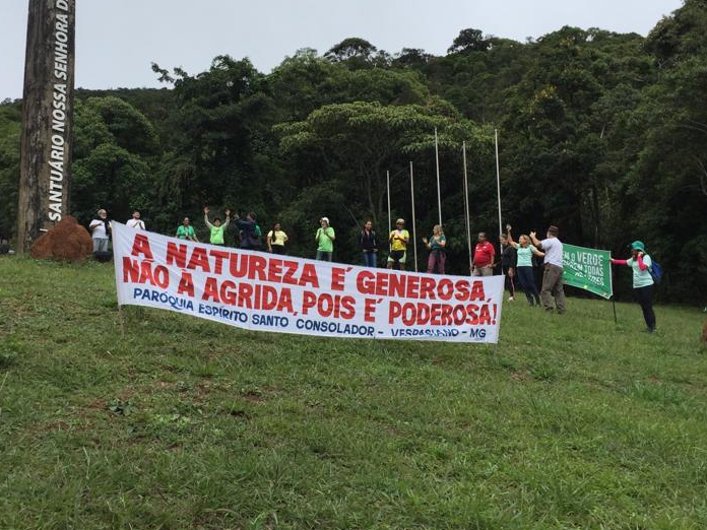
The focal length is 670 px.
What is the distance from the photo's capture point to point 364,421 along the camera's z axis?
5.48 meters

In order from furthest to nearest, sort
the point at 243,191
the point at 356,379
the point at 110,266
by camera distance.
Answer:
the point at 243,191 > the point at 110,266 > the point at 356,379

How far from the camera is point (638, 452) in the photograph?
5.47 m

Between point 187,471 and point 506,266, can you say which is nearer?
point 187,471

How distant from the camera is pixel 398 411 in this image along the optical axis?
19.1 feet

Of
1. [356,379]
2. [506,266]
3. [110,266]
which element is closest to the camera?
[356,379]

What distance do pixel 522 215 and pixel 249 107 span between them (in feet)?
46.4

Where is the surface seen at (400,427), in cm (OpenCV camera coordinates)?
(36, 129, 544)

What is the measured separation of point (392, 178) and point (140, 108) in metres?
25.1

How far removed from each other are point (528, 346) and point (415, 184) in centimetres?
2526

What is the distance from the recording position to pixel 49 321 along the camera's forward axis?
733cm

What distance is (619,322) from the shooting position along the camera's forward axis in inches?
544

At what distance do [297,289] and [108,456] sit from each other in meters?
3.86

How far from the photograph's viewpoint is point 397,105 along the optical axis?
3560cm

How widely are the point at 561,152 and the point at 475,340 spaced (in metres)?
24.1

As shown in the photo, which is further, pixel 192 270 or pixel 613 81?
pixel 613 81

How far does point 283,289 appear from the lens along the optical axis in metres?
7.81

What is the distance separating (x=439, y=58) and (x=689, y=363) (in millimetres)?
48994

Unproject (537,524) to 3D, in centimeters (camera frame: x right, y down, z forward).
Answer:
(103, 146, 399)

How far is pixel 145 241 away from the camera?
724 cm

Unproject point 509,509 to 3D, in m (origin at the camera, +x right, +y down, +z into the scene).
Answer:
(0.91, 1.44, 4.15)

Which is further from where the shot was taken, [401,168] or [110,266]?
[401,168]

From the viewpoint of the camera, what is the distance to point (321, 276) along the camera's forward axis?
804 cm
